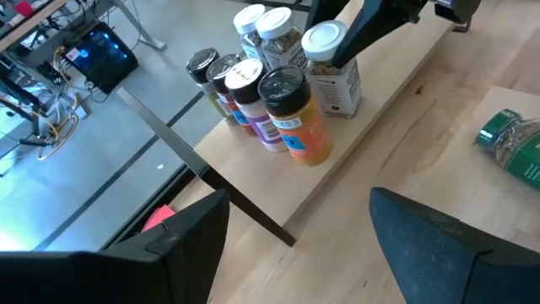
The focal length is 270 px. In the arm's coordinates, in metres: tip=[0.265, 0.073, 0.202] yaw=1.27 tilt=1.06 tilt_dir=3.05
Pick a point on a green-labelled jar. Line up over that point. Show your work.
Green-labelled jar: at (509, 135)
Where the gripper would land: (359, 301)
Gap right in the picture ≈ 0.169 m
Gap up in the picture ≈ 0.121 m
Picture right, in the arm's axes = (cos(yaw), sin(yaw)) = (cos(1.27), sin(1.27)) = (0.296, 0.955)
Picture up, in the arm's axes = (-sin(yaw), cos(yaw)) = (-0.955, 0.296)
Move = gap right * picture right + gap up * picture up = 0.169 * (0.296, 0.955) + 0.121 * (-0.955, 0.296) = (-0.066, 0.197) m
Goal = tip + move = (0.265, 0.073) + (-0.066, 0.197) = (0.199, 0.270) m
Distance to move = sqrt((-0.066)^2 + 0.197^2) = 0.208 m
Already lined up (within 0.02 m)? 0.208 >= 0.02, so no
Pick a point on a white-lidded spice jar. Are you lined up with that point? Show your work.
White-lidded spice jar: at (246, 18)
Where the gripper would land: (359, 301)
Gap right in the picture ≈ -0.061 m
Gap up in the picture ≈ 0.290 m
Picture right, in the arm's axes = (cos(yaw), sin(yaw)) = (cos(1.27), sin(1.27)) = (0.296, 0.955)
Picture up, in the arm's axes = (-sin(yaw), cos(yaw)) = (-0.955, 0.296)
Move = gap right * picture right + gap up * picture up = -0.061 * (0.296, 0.955) + 0.290 * (-0.955, 0.296) = (-0.295, 0.028) m
Goal = tip + move = (0.265, 0.073) + (-0.295, 0.028) = (-0.030, 0.101) m
Distance to move = sqrt((-0.295)^2 + 0.028^2) = 0.296 m
Lined up (within 0.02 m)? 0.296 >= 0.02, so no
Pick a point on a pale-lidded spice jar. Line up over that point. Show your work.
Pale-lidded spice jar: at (334, 81)
Where the gripper would land: (359, 301)
Gap right in the picture ≈ 0.024 m (measured parallel to the ground, though from here the point appears left of the landing spot)
Gap up in the picture ≈ 0.181 m
Picture right, in the arm's axes = (cos(yaw), sin(yaw)) = (cos(1.27), sin(1.27)) = (0.296, 0.955)
Picture up, in the arm's axes = (-sin(yaw), cos(yaw)) = (-0.955, 0.296)
Move = gap right * picture right + gap up * picture up = 0.024 * (0.296, 0.955) + 0.181 * (-0.955, 0.296) = (-0.166, 0.076) m
Goal = tip + move = (0.265, 0.073) + (-0.166, 0.076) = (0.099, 0.149) m
Distance to move = sqrt((-0.166)^2 + 0.076^2) = 0.183 m
Already lined up (within 0.02 m)? 0.183 >= 0.02, so no
